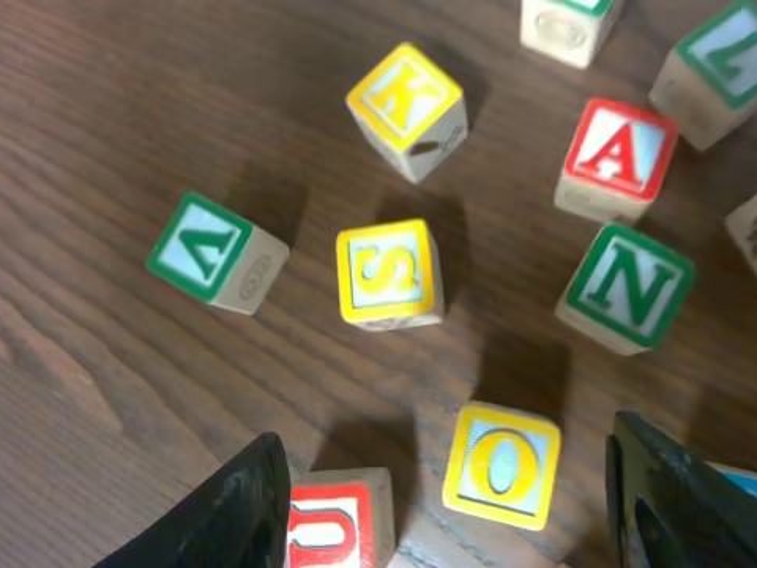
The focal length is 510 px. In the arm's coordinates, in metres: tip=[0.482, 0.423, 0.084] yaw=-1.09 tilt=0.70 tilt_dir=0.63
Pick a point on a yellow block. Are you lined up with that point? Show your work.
Yellow block: pixel (507, 442)
Going straight down, the gripper lands at: (456, 451)
Error right in the image: about 0.015 m
Error up in the image: about 0.002 m
Image right, in the arm's axes = (cos(yaw), sin(yaw)) = (cos(-1.09), sin(-1.09)) = (0.462, -0.887)
Image up, in the arm's axes = (-sin(yaw), cos(yaw)) = (0.887, 0.462)
Move = error right * image right + error up * image up = 0.015 * (0.462, -0.887) + 0.002 * (0.887, 0.462) = (0.009, -0.012) m
New position = tip + move = (0.482, 0.423) + (0.009, -0.012) = (0.491, 0.411) m
Distance to move = sqrt(0.009^2 + (-0.012)^2) = 0.015 m
Lined up (within 0.02 m)? 0.015 < 0.02, so yes
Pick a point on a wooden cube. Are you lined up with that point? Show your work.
Wooden cube: pixel (220, 257)
Going straight down, the gripper lands at: (456, 451)
Error right in the image: about -0.078 m
Error up in the image: about 0.060 m
Image right, in the arm's axes = (cos(yaw), sin(yaw)) = (cos(-1.09), sin(-1.09)) = (0.462, -0.887)
Image up, in the arm's axes = (-sin(yaw), cos(yaw)) = (0.887, 0.462)
Move = error right * image right + error up * image up = -0.078 * (0.462, -0.887) + 0.060 * (0.887, 0.462) = (0.017, 0.097) m
New position = tip + move = (0.482, 0.423) + (0.017, 0.097) = (0.499, 0.520) m
Distance to move = sqrt(0.017^2 + 0.097^2) = 0.098 m
Lined up (within 0.02 m)? 0.098 >= 0.02, so no
